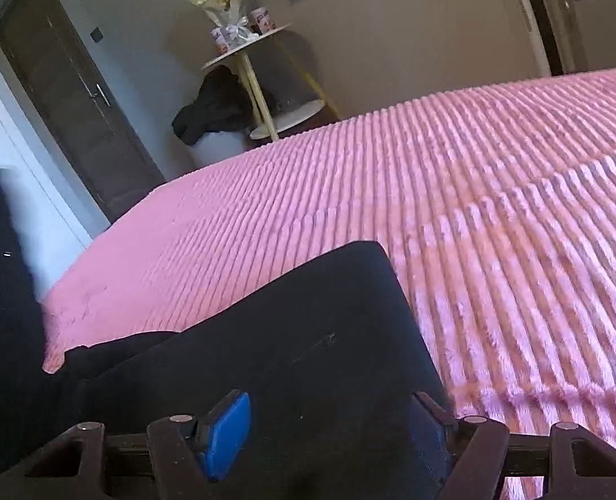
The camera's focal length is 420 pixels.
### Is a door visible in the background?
Yes, a dark one

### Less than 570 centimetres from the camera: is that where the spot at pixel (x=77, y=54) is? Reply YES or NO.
YES

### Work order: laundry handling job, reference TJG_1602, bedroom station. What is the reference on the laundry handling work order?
TJG_1602

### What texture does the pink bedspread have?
It has a ribbed texture with raised parallel ridges.

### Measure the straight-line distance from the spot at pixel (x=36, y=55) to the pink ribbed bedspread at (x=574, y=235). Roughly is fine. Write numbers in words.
three hundred seventy-two centimetres

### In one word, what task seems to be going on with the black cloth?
Folding

